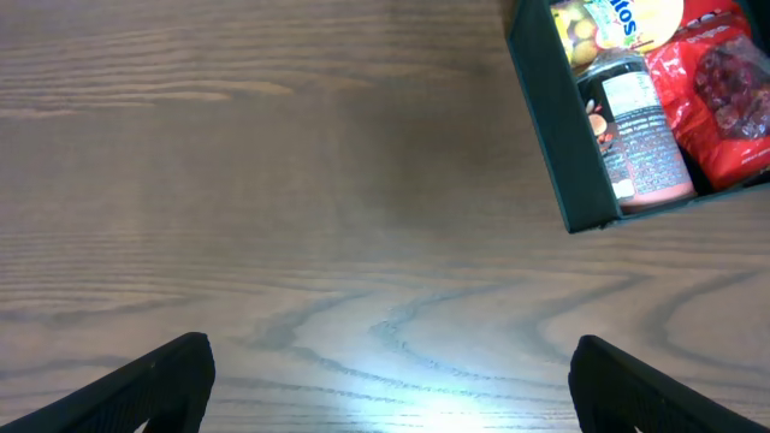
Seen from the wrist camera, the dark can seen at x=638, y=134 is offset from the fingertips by 161 millimetres right.
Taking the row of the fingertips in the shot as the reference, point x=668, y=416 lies below it.
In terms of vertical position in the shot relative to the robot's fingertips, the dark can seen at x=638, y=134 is further up.
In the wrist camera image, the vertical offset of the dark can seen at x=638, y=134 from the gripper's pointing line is 10 millimetres up.
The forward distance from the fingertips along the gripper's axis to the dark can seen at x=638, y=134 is 176 millimetres.
